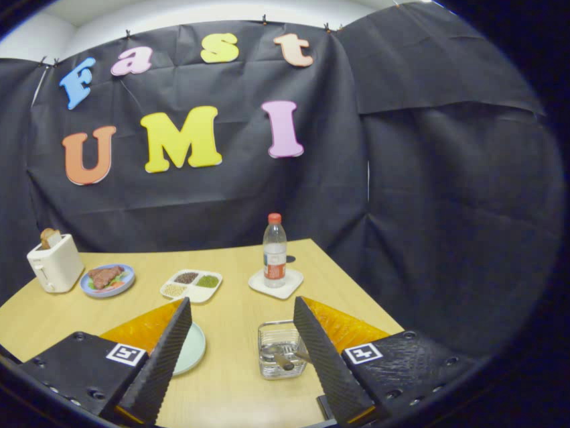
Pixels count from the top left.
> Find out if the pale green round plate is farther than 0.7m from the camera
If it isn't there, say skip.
no
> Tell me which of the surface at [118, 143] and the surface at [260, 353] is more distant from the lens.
surface at [118, 143]
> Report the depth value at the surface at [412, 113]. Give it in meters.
0.655
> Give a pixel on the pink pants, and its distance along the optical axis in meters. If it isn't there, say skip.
skip
